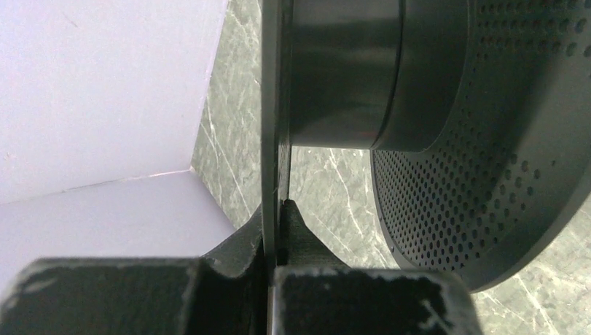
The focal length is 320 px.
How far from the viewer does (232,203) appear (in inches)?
24.16

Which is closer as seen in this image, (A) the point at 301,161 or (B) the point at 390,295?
(B) the point at 390,295

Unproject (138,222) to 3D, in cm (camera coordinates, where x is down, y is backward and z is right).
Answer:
(10.4, -58.6, -29.5)

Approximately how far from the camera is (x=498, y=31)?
0.363ft

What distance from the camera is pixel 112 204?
0.60m

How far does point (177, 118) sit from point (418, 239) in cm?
56.9

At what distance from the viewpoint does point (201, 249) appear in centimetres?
59.0

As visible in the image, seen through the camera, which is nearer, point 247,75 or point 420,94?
point 420,94

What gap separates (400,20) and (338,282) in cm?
11.4

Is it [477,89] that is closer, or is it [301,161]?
[477,89]

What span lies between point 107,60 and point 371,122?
1.579ft

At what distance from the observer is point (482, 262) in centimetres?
11.1

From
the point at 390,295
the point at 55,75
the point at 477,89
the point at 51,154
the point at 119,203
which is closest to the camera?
the point at 390,295

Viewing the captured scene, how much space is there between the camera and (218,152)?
0.61 metres

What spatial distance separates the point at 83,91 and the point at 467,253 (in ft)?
1.81

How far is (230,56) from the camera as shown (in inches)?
20.81

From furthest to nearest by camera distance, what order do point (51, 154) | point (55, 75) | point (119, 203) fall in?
point (119, 203)
point (51, 154)
point (55, 75)

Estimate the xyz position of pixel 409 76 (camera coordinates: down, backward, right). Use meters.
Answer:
(-0.037, -0.126, 0.046)

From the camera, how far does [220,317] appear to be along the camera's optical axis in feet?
0.14

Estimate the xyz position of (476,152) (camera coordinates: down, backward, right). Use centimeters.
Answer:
(-0.6, -11.9, 6.9)

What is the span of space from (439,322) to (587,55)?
92mm

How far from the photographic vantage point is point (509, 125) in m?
0.10

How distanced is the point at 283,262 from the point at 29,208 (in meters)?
0.64
